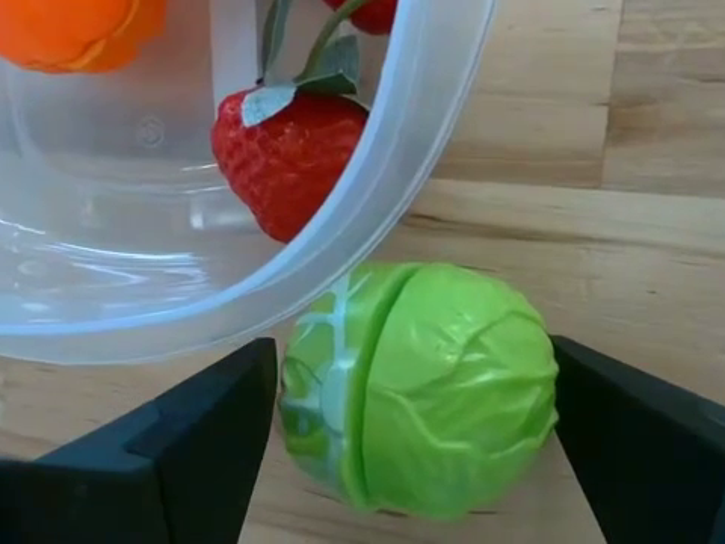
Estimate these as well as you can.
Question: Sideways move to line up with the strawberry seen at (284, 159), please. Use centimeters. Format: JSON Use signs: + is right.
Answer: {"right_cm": -2.8}

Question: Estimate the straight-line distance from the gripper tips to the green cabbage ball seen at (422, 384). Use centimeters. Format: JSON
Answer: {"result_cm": 2.8}

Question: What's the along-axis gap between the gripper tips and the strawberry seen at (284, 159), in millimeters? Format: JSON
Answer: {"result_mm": 9}

